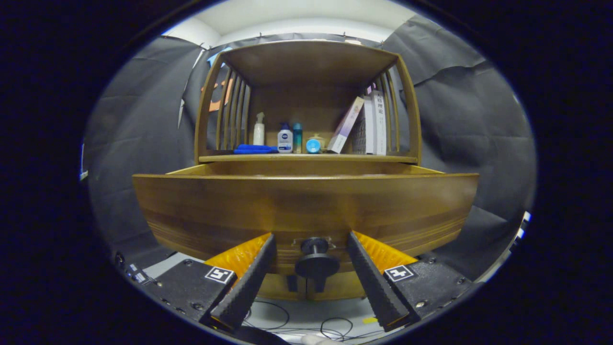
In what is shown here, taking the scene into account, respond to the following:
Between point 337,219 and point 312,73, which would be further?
point 312,73

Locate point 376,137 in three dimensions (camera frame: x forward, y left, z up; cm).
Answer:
(46.7, -21.9, 14.2)

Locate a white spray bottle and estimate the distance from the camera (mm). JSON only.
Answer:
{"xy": [259, 129], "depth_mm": 584}

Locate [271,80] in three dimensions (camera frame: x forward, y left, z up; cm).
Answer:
(53.3, 17.1, 46.7)

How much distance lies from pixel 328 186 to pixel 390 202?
6.8 centimetres

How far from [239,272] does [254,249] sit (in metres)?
0.036

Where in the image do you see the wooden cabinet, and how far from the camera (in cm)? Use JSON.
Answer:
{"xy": [307, 96], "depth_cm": 60.9}

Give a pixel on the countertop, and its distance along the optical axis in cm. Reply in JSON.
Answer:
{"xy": [307, 157], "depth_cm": 31.1}

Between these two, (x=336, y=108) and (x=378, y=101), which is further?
(x=336, y=108)

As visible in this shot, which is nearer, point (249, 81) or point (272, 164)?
point (272, 164)

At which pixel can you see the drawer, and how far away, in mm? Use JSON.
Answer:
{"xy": [307, 211], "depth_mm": 135}

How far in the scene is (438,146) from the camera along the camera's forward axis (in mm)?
674

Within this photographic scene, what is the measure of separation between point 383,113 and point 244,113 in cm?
56.5

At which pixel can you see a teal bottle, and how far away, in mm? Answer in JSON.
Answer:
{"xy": [298, 138], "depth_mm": 620}

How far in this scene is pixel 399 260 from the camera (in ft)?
0.254

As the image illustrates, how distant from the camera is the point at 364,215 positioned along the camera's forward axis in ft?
0.455

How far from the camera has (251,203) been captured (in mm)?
131

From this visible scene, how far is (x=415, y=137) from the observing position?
0.305 meters

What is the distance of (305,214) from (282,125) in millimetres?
550

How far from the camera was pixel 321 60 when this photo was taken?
37.9cm

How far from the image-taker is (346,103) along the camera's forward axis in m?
0.617

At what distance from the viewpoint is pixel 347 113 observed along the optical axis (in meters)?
0.503
